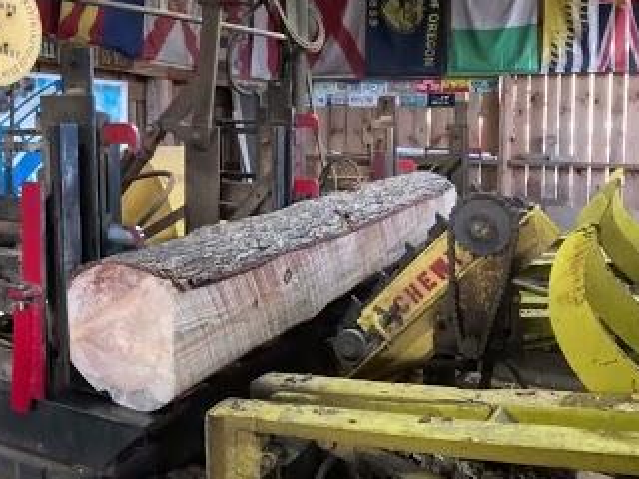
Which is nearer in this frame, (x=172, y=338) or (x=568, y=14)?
(x=172, y=338)

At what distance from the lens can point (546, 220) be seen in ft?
11.3

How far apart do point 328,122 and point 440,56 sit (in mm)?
2275

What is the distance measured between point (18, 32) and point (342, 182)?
5.40 m

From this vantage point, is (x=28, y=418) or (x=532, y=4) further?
(x=532, y=4)

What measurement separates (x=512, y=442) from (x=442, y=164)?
5882mm

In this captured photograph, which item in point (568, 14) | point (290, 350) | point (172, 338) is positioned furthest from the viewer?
point (568, 14)

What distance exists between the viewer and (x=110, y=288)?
6.22 ft

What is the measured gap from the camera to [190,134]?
3332 mm

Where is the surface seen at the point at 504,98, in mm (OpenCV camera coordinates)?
(2822, -2169, 10481)

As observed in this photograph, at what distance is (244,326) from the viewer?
225 cm

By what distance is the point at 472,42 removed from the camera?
9.87 meters

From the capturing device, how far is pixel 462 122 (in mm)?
7037

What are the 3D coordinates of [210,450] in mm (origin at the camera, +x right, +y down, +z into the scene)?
(-292, 556, 1883)

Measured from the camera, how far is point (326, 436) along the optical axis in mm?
1801

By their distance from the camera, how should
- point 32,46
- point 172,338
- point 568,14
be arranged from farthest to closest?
point 568,14 > point 32,46 > point 172,338

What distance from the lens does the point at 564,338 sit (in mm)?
2322

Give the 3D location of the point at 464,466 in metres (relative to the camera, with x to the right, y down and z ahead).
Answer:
(0.58, 0.90, 2.88)

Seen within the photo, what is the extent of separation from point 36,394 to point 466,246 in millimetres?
1390

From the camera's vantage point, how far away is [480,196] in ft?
7.50

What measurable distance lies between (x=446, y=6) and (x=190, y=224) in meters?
7.64

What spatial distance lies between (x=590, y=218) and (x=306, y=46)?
1688 mm

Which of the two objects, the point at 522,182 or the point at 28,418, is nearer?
the point at 28,418
